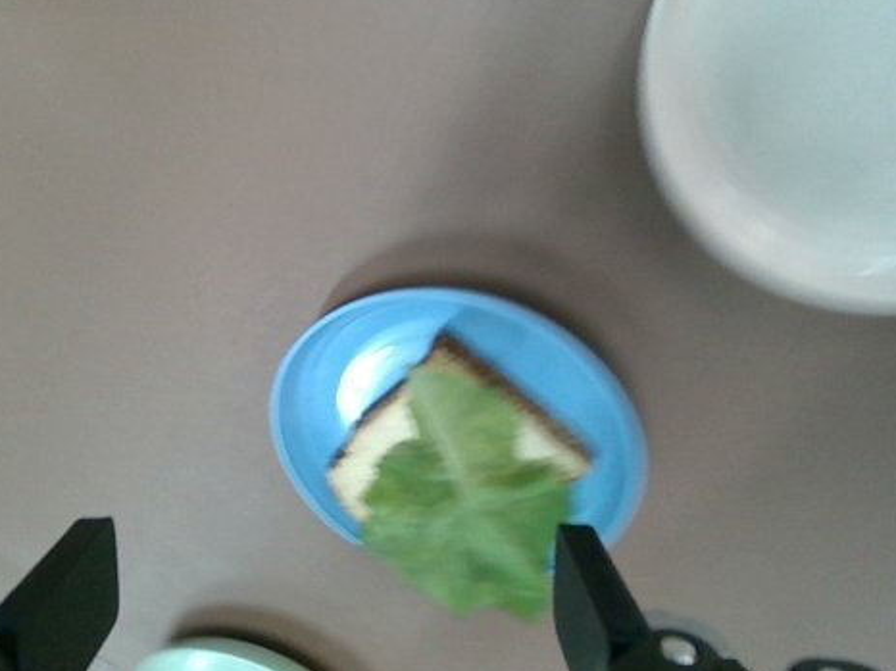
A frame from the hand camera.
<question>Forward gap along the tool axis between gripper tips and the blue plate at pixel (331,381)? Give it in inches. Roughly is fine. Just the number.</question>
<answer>10</answer>
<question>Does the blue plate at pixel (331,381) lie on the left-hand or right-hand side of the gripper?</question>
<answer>left</answer>
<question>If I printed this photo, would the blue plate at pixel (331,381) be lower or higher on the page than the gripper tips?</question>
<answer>higher</answer>
